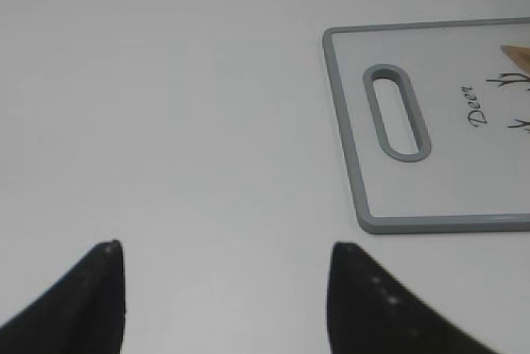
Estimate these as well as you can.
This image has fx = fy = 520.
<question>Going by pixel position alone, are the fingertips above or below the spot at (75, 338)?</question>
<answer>above</answer>
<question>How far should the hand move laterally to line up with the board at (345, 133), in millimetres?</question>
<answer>104mm right</answer>
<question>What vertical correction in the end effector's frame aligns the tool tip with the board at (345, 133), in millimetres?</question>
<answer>73mm down</answer>
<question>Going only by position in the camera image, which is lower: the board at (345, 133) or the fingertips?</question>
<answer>the fingertips</answer>
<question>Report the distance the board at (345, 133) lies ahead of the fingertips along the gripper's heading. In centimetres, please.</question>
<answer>31.0cm</answer>
